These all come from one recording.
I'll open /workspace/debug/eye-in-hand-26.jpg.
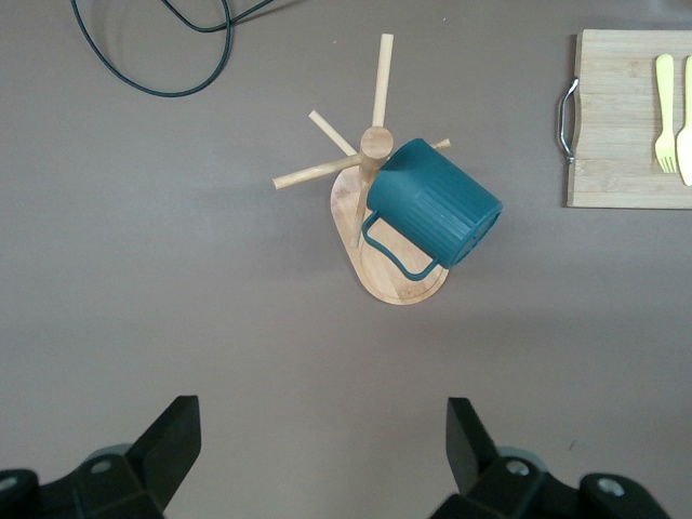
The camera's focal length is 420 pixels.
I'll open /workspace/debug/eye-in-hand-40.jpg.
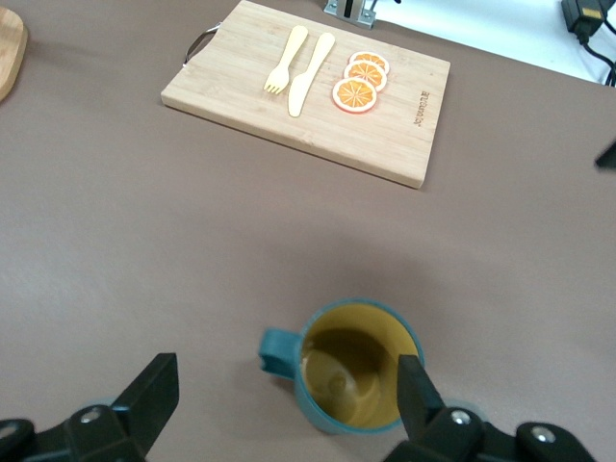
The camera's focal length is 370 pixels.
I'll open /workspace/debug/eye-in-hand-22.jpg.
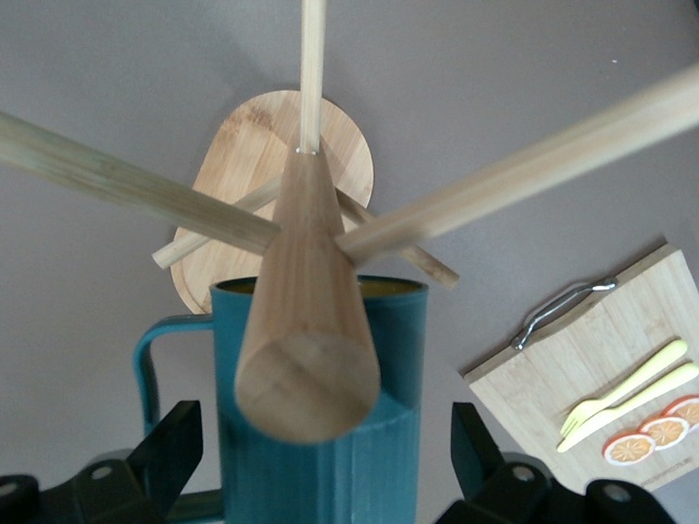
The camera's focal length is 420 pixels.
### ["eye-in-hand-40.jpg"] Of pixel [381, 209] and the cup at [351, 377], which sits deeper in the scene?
That would be pixel [381, 209].

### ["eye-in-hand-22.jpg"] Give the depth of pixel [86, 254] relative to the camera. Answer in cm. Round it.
It's 35 centimetres away.

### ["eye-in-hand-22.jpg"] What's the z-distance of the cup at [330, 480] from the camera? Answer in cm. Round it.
About 11 centimetres.

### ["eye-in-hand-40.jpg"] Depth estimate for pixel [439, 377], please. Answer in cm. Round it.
Roughly 32 centimetres from the viewpoint.

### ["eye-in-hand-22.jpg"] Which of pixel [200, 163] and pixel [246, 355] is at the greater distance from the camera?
That's pixel [200, 163].

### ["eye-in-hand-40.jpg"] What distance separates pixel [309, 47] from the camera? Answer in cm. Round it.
Estimated at 52 centimetres.

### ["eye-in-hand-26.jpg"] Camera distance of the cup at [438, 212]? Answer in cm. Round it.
Around 35 centimetres.

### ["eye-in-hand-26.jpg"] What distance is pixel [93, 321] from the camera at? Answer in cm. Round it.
I'd say 62 centimetres.

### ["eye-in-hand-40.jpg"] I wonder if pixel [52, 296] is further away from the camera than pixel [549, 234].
No.

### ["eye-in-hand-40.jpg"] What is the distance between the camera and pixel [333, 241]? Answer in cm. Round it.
38 centimetres.

